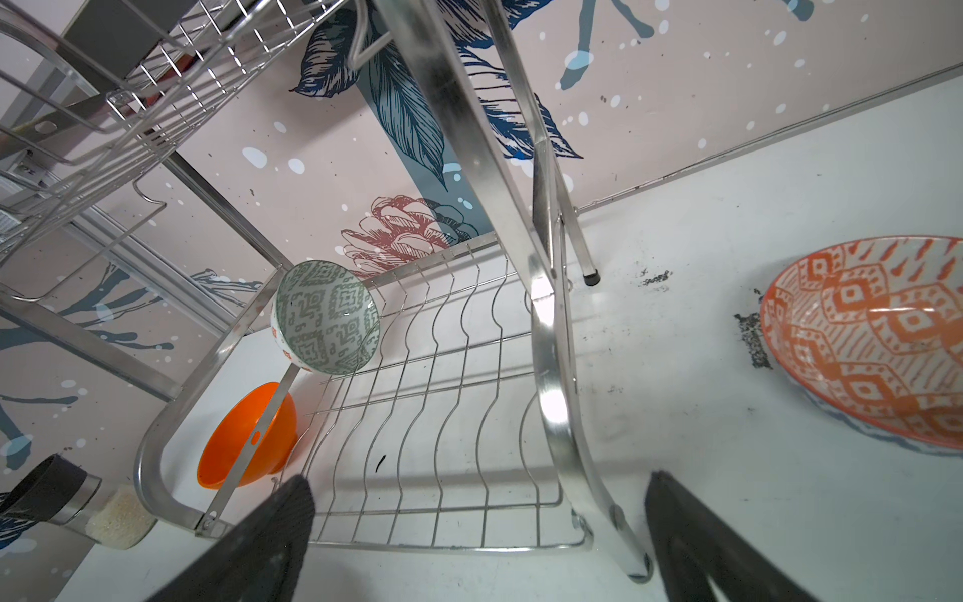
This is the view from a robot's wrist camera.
Do the jaws appear to the right of the grey-green patterned bowl located at column 326, row 322?
a) No
b) Yes
-> b
Select farther or closer: relative to the camera, which way must the orange bowl located at column 235, row 429 move to reach the dish rack located at column 513, row 492?
a) closer
b) farther
-> a
Going from the grey-green patterned bowl located at column 326, row 322 to the dish rack located at column 513, row 492, what are the camera-frame left/right, up/down and forward/back distances?
a) 204 mm to the left, 108 mm down, 141 mm back
b) 204 mm to the left, 108 mm up, 141 mm back
c) 204 mm to the right, 108 mm down, 141 mm back
d) 204 mm to the right, 108 mm up, 141 mm back
-> c
Right or left — which way should the gripper go to line up with the orange bowl located at column 235, row 429?
a) left
b) right
-> a
